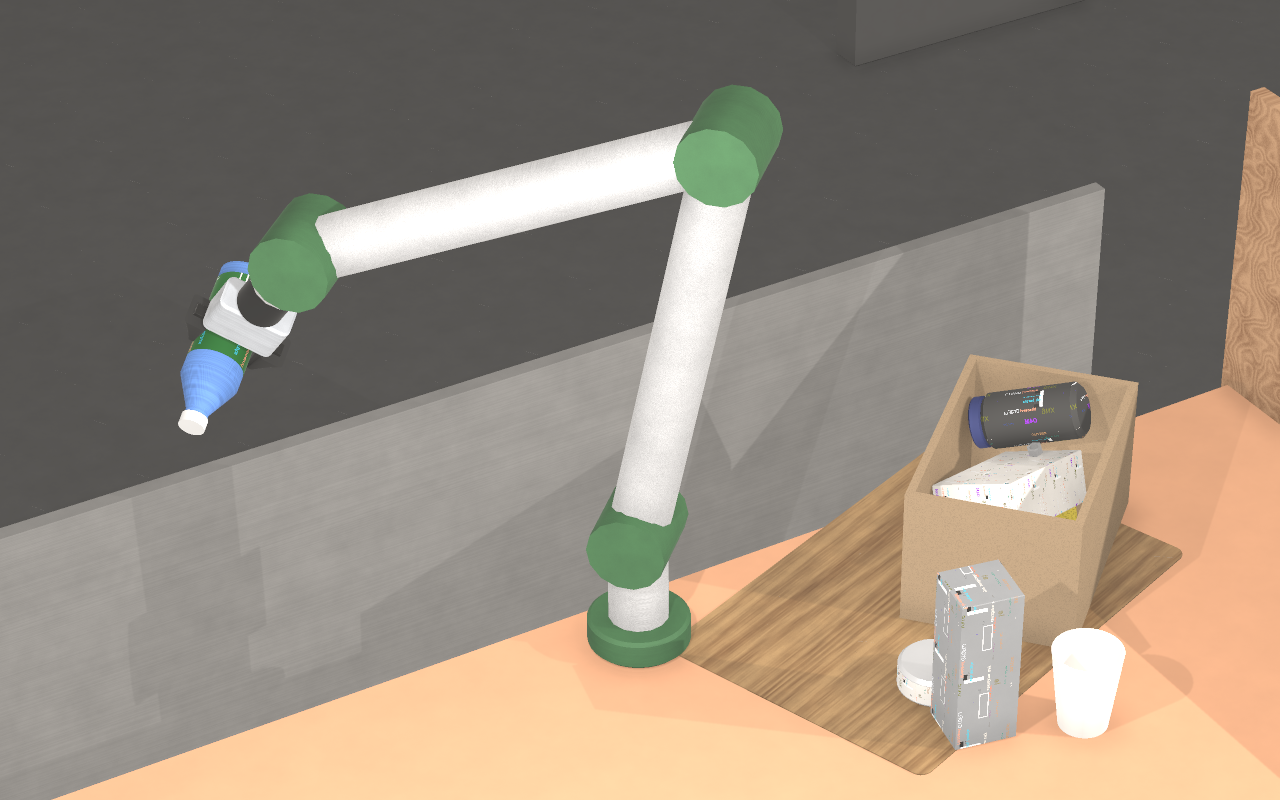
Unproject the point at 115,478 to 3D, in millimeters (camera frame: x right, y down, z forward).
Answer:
(-853, 128, 5468)

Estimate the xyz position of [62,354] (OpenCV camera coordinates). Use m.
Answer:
(-0.993, -0.078, 5.780)

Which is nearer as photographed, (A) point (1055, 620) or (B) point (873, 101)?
(A) point (1055, 620)

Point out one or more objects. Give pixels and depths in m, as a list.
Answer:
- box (1022, 482): 3.764 m
- jar (1030, 415): 3.865 m

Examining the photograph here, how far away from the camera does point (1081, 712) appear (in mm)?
3599

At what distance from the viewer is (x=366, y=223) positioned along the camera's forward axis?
3466mm

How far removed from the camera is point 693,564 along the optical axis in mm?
4302

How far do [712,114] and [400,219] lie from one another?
0.347 metres

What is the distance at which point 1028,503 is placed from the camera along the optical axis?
3774 mm

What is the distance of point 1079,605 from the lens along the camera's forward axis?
373.4cm

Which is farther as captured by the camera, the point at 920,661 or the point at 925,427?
the point at 925,427

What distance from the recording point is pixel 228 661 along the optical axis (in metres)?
3.987

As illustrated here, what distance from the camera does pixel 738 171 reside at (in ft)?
10.989

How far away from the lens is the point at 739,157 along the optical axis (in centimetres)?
334.0

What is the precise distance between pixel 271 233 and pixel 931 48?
3381 mm

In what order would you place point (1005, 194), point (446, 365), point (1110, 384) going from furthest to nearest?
point (1005, 194)
point (446, 365)
point (1110, 384)

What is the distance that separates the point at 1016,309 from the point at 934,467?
629 mm

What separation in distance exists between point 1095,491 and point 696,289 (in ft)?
1.817
